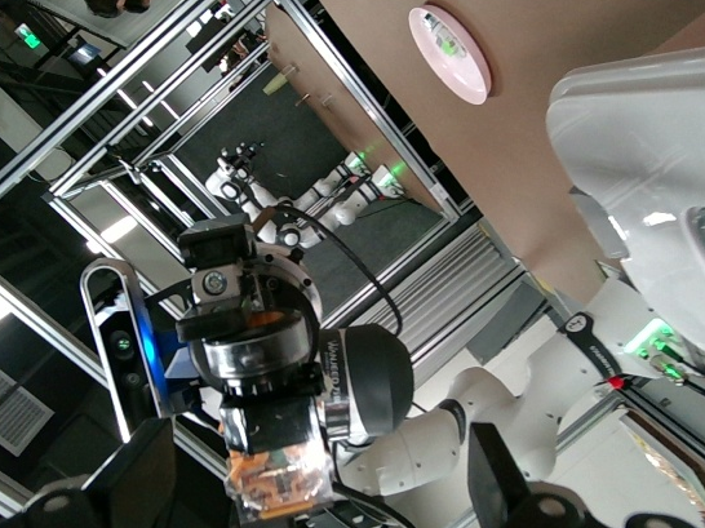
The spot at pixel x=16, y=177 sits 129 centimetres from the camera.
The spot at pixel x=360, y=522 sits 39 centimetres from the camera.
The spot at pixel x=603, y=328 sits 85 centimetres from the camera.
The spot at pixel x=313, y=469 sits 31 centimetres from the camera.
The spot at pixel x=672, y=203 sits 27 centimetres from the camera.
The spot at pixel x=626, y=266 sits 37 centimetres from the camera.
